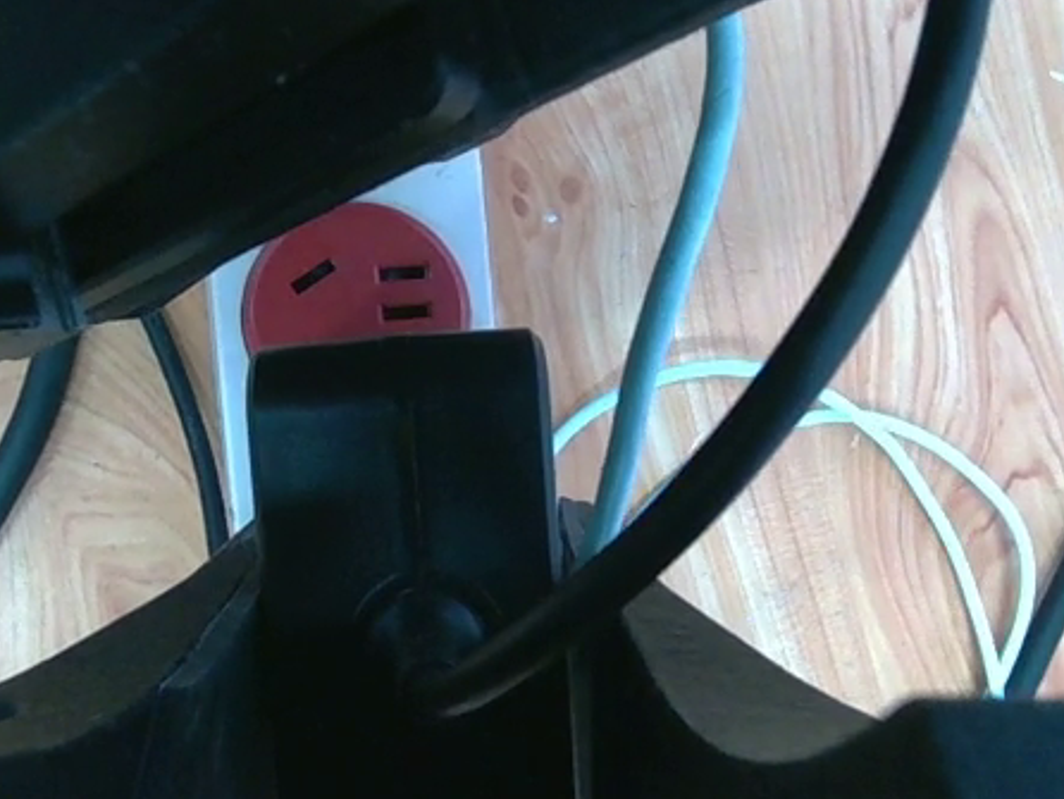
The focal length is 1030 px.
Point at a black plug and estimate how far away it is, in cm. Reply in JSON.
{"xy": [409, 513], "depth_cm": 10.3}
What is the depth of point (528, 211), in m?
0.205
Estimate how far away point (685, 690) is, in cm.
7.9
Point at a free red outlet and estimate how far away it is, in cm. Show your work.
Pixel: (349, 287)
Edges: (246, 285), (457, 261)
Size in pixels = sqrt((457 - 246)^2 + (285 - 261)^2) = 212 px
Real size ≈ 3.4 cm
Depth = focal length * real size / size in pixels = 1030 * 3.4 / 212 = 16.5 cm
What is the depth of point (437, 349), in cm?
10.6
